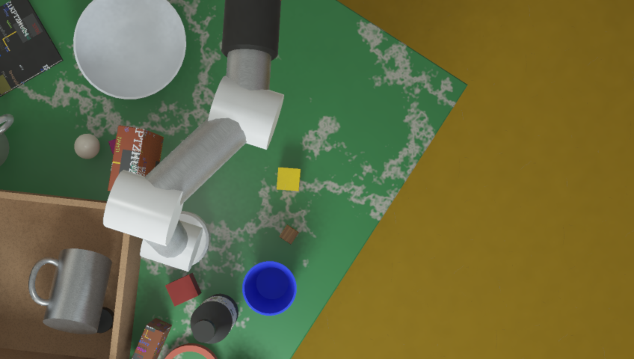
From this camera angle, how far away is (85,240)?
62.98 inches

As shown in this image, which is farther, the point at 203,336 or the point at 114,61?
the point at 114,61

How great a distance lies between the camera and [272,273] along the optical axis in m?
1.598

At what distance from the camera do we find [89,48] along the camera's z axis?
1.588 metres

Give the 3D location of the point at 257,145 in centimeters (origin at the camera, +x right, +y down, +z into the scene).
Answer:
(-7.0, -4.0, 117.9)

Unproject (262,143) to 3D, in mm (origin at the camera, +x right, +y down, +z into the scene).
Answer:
(-63, -42, 1167)

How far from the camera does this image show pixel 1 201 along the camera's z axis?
160.1 cm

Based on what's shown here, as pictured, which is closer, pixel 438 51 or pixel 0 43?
pixel 0 43

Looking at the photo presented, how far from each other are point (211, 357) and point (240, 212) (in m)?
0.234

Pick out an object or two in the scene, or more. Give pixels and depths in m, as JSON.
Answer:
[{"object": "ball", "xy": [87, 146], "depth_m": 1.566}, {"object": "cube", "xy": [288, 234], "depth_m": 1.580}]

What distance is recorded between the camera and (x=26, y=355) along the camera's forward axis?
1556 millimetres

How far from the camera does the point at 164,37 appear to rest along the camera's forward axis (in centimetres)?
160.2

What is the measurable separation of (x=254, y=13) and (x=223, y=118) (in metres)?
0.130

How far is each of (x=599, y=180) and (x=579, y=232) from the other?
12.4cm

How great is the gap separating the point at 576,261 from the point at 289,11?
98.4 centimetres

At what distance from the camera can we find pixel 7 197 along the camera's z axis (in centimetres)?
148.4

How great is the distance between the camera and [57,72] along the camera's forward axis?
5.275ft
